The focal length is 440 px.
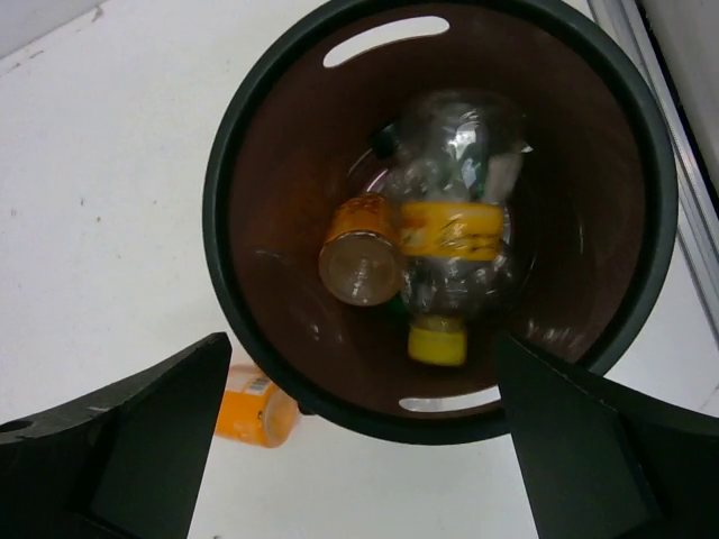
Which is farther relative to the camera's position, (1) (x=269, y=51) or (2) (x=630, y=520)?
(1) (x=269, y=51)

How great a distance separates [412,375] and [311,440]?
0.260 m

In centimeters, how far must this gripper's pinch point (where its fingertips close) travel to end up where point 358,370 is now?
8.7

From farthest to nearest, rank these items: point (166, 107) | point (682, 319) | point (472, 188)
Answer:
point (166, 107) → point (682, 319) → point (472, 188)

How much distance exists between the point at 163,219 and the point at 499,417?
1.348 ft

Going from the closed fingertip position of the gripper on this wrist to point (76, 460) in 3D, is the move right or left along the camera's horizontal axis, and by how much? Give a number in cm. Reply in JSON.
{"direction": "left", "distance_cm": 4.5}

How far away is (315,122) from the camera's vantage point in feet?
0.788

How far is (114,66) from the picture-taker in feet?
1.546

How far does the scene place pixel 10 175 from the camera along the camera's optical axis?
1.635 ft

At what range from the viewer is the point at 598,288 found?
0.662 feet

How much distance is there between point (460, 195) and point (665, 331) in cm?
29.0

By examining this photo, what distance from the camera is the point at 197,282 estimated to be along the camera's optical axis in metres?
0.468

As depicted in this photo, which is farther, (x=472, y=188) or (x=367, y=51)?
(x=472, y=188)

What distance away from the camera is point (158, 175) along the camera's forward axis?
0.469 m

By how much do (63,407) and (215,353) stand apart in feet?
0.175

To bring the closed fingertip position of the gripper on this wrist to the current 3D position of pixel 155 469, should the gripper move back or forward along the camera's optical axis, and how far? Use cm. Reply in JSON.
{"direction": "back", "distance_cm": 5.1}

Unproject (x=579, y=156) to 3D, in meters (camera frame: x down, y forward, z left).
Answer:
(-0.057, 0.214, -0.105)

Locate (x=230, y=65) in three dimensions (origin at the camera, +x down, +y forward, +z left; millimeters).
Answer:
(-213, 451, 138)

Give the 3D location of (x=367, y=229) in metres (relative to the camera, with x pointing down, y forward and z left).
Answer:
(-0.023, 0.234, -0.002)

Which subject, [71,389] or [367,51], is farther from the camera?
[71,389]

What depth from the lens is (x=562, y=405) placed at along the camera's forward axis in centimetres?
9.7

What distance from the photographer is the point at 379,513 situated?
44.9 centimetres

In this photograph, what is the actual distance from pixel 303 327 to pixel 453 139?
0.129m

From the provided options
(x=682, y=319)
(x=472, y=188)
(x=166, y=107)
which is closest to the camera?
(x=472, y=188)

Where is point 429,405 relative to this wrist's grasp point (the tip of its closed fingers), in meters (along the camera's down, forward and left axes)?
(0.039, 0.057, -0.032)

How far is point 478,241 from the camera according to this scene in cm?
23.9

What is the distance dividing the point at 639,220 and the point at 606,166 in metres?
0.032
